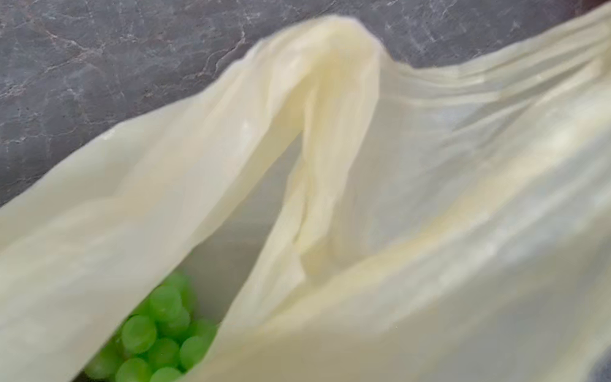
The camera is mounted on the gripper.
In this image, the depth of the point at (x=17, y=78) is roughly 31 cm.
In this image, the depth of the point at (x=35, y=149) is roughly 29 cm.
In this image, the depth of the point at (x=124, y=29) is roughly 33 cm.
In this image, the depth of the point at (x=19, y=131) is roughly 30 cm.
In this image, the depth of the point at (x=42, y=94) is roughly 31 cm.
